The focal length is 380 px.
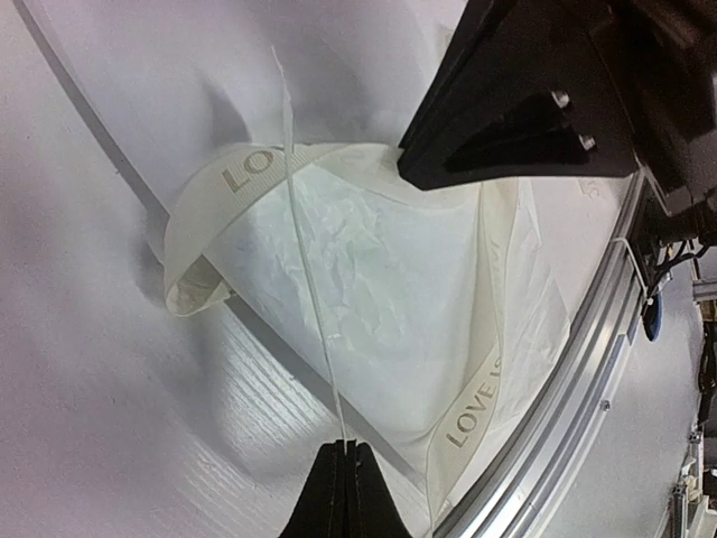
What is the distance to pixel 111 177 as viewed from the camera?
0.143 m

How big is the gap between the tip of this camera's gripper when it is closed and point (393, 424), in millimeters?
63

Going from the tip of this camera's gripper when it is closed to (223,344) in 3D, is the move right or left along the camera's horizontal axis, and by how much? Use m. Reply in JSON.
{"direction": "left", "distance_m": 0.055}

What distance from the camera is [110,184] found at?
142mm

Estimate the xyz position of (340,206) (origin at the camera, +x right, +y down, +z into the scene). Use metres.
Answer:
(-0.003, -0.020, 0.135)

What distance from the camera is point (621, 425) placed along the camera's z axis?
303mm

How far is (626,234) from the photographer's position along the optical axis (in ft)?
1.168

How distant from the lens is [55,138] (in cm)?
13.1

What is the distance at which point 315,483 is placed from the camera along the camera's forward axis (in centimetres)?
7.0

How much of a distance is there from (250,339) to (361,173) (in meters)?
0.087

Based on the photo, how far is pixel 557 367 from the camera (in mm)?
267

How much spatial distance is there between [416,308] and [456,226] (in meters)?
0.043

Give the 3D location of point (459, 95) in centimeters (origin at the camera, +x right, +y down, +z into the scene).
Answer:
(3.0, -4.5, 9.5)

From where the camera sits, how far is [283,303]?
136 millimetres

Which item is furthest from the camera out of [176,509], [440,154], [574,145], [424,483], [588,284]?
[588,284]

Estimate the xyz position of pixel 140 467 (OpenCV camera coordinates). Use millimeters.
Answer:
(-89, 88, 130)

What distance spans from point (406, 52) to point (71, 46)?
177 millimetres

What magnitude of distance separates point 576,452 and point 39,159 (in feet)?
1.327

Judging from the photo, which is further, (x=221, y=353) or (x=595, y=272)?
(x=595, y=272)

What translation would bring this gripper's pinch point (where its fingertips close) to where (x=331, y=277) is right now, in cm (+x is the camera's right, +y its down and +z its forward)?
(-0.7, -4.6, 4.6)

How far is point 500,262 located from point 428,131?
0.359ft

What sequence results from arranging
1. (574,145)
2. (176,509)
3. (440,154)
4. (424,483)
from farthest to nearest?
(424,483) > (176,509) > (440,154) > (574,145)

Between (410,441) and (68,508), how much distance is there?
0.158 m

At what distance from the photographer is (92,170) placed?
139mm

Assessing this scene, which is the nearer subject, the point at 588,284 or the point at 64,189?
the point at 64,189

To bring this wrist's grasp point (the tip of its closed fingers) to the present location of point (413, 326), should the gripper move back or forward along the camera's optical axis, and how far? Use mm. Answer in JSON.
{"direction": "forward", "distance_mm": 65}

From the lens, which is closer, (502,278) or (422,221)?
(422,221)
